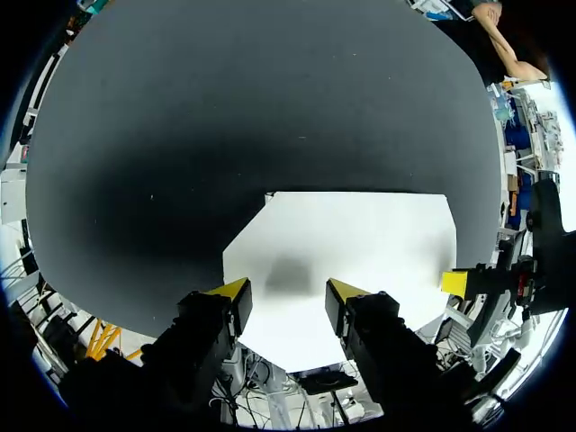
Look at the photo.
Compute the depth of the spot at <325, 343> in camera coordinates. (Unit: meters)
0.130

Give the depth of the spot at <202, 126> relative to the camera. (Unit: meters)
0.151

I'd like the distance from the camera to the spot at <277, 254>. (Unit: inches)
5.0

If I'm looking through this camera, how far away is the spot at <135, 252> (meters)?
0.150

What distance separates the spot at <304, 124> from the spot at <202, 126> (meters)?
0.097

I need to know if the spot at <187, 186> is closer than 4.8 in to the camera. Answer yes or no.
no

